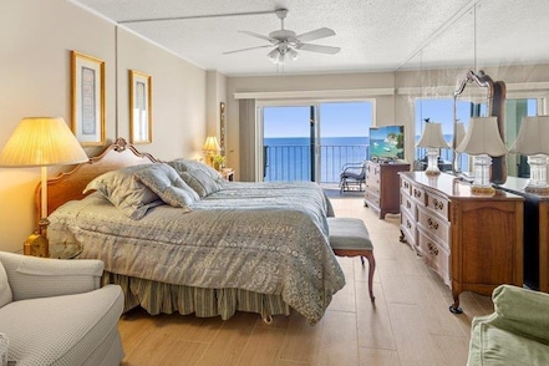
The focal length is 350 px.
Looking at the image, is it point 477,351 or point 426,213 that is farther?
point 426,213

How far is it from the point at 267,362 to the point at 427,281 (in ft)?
5.81

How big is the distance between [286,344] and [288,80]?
17.2 feet

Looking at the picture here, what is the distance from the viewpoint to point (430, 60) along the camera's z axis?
475cm

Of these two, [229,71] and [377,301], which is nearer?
[377,301]

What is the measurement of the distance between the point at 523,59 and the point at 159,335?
11.3ft

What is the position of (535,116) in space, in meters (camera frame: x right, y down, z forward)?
(1.89, -0.49, 2.48)

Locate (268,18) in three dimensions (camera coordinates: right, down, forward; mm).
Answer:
(-64, -1711, 3486)

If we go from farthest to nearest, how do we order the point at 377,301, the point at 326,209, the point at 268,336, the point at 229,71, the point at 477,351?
the point at 229,71
the point at 326,209
the point at 377,301
the point at 268,336
the point at 477,351

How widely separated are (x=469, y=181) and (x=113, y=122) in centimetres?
368

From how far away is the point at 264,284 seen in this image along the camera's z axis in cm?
240

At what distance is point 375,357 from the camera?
2.14 m

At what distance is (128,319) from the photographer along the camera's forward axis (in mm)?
2657

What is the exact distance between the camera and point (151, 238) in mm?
2522

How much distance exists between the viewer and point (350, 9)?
3254 millimetres

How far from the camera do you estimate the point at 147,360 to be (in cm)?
216

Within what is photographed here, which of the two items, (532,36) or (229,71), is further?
(229,71)

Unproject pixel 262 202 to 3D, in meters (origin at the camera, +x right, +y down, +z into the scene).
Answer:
(-0.10, 0.15, 2.94)

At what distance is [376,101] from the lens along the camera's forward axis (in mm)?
6475

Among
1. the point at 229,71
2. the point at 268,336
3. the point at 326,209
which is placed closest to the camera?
the point at 268,336

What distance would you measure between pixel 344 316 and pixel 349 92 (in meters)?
4.75

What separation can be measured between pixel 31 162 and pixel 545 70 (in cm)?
356

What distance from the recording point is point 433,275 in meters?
3.32
